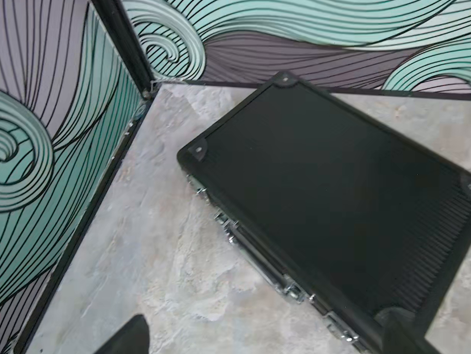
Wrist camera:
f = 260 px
### Would a ruler show the black case as wider than 61 cm?
A: No
B: Yes
A: No

